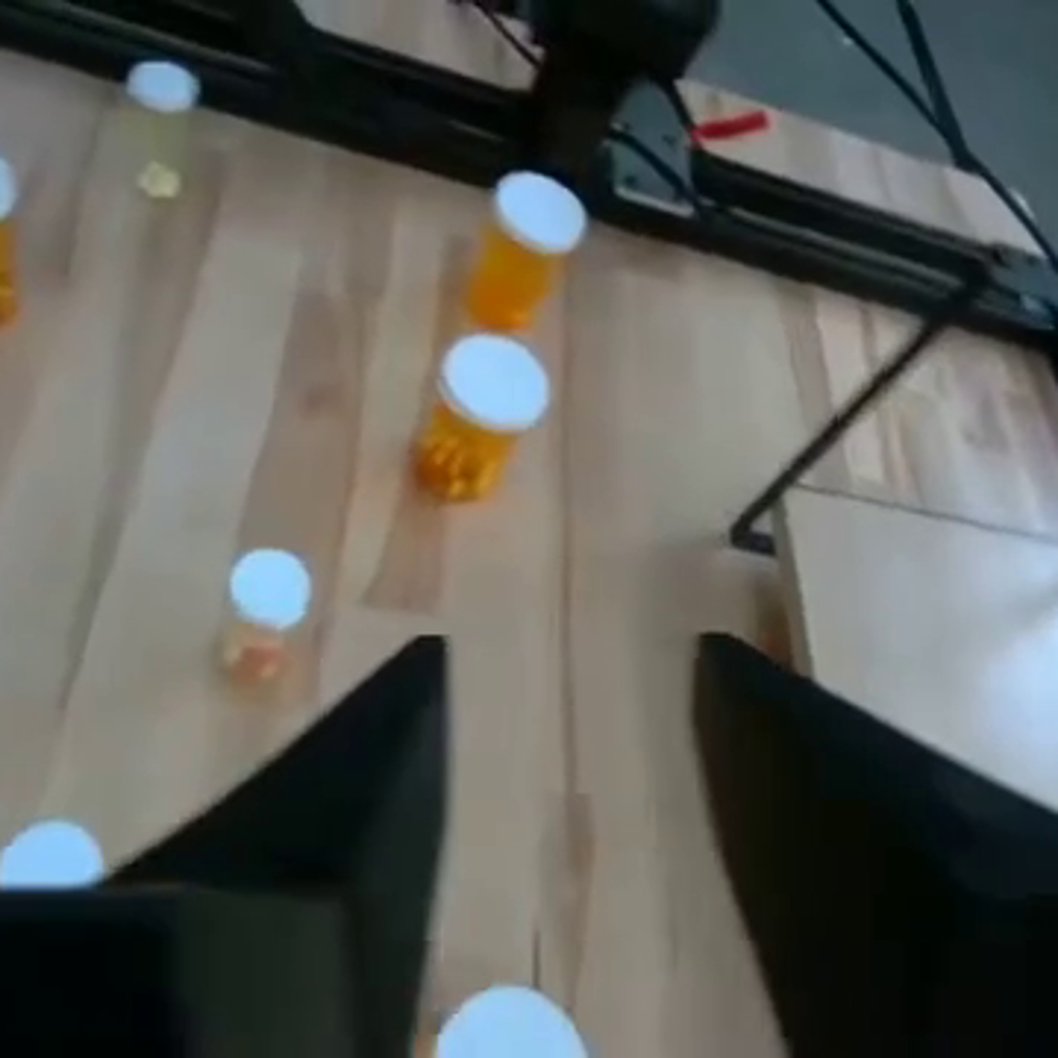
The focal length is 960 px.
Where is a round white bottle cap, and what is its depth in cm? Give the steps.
Location: (539, 207)
Edges: (494, 190), (581, 234)
Apparent size = √((581 − 494)² + (234 − 190)²) = 97 px
Physical size ≈ 4.6 cm
Distance from the camera = focal length × physical size / apparent size = 960 × 4.6 / 97 = 45.5 cm
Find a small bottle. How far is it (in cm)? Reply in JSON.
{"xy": [268, 586], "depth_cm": 31.5}
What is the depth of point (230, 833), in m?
0.06
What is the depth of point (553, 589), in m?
0.42
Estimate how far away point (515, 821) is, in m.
0.36
